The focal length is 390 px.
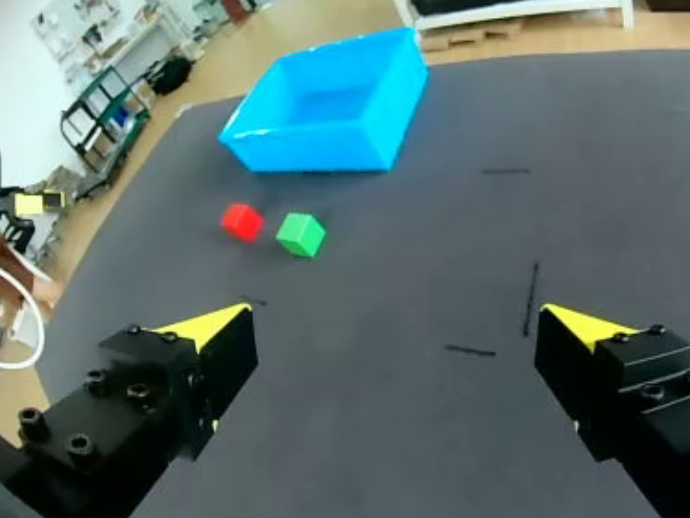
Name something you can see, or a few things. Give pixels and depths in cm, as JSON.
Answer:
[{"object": "red cube", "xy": [240, 220], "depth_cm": 43.2}]

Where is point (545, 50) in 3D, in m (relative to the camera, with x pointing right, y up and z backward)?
(0.849, 0.876, -1.339)

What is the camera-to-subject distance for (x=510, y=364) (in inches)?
9.61

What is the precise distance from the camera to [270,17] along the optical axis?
132.93 inches

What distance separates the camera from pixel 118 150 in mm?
3147

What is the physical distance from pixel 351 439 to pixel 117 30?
4.998 m

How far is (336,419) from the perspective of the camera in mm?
289

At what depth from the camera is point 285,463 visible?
29.0cm

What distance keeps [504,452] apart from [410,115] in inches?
13.68

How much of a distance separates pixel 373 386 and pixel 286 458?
9.9 centimetres

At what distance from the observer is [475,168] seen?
340mm

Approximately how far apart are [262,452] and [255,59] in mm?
3091

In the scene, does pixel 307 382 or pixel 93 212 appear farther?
pixel 93 212

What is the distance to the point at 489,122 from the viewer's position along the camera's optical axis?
35.7 cm

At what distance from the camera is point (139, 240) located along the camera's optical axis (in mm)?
600

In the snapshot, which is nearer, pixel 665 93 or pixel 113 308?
pixel 665 93

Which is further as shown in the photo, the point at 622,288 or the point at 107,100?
the point at 107,100

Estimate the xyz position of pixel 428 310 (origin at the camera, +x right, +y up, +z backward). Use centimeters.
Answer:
(6.3, -4.1, -29.7)
